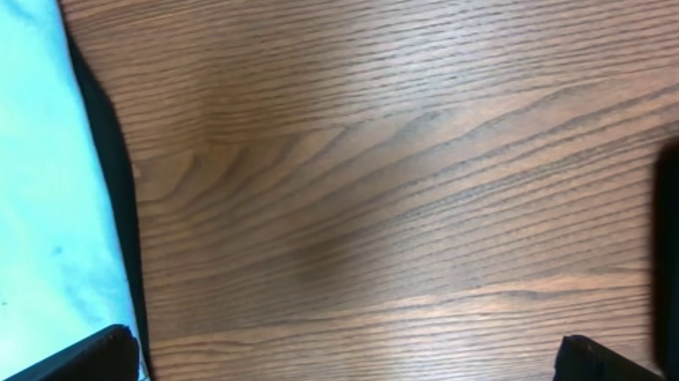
**What's the distance from my viewpoint to the spot at pixel (x=395, y=229) in inches? Tell me briefly.**
11.1 in.

**How far is the spot at pixel (x=257, y=351) from where the picture was taken in inches? Answer in a sentence.**
It's roughly 12.0 in from the lens.

**i need the depth for the spot at pixel (x=64, y=97)
[inches] Answer in a sentence.**
The depth is 9.8 in.

**What depth would a depth sensor at the camera report for the spot at pixel (x=536, y=246) in inches? Tell me briefly.**
Estimated at 11.1 in.

**From this vantage point, how far off is the spot at pixel (x=368, y=239) in inches? Tell me briefly.**
11.1 in or so.

**I want to know how far the spot at pixel (x=468, y=241) is from the camera. [inches] Answer in a sentence.**
It's 11.1 in away.

**What's the depth of the spot at pixel (x=65, y=274) in this frame in inches? Answer in a sentence.**
It's about 10.9 in away.

**Let me check the distance from the spot at pixel (x=536, y=246) to the spot at pixel (x=468, y=241). [inches] Tell me briefly.**
Around 1.7 in.

